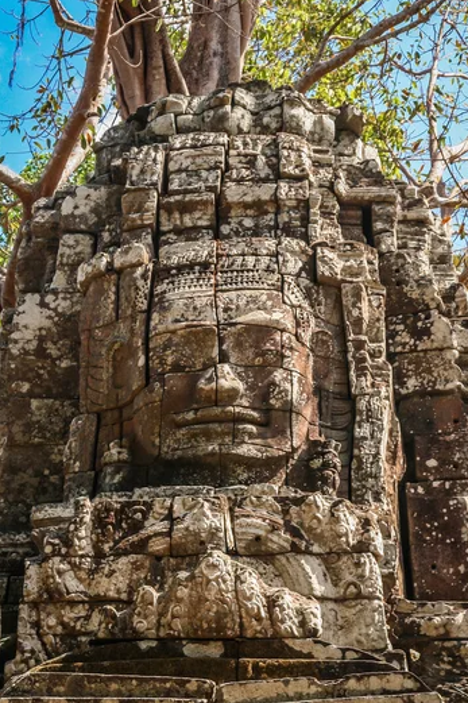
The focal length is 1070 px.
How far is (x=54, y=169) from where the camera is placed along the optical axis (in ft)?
32.9

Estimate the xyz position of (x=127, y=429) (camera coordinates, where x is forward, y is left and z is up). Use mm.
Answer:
(6671, 661, -485)

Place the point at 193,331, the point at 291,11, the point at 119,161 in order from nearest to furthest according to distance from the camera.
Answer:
the point at 193,331
the point at 119,161
the point at 291,11

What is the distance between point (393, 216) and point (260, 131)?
45.3 inches

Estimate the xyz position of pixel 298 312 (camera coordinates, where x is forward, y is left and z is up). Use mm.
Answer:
(6703, -405, 245)

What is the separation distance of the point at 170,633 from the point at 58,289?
10.6 ft

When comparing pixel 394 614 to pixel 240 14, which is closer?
pixel 394 614

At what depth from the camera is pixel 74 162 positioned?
1154 cm

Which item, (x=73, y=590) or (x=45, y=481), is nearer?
(x=73, y=590)

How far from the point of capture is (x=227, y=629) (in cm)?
510

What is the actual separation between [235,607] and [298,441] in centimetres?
141

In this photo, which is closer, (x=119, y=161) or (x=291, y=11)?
(x=119, y=161)

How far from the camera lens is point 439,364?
23.4 ft

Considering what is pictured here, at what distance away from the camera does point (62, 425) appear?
23.9ft

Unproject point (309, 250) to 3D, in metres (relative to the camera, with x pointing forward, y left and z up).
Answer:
(7.01, -0.50, 0.66)

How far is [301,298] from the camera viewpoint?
679 centimetres

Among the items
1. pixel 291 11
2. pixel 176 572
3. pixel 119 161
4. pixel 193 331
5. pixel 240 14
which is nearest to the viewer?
pixel 176 572

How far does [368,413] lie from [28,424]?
7.62 ft

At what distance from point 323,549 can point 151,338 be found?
186 cm

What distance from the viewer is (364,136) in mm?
13316

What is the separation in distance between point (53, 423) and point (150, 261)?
131 centimetres

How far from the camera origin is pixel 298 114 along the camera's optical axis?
7.80 meters

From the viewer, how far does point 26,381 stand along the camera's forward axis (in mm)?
7369
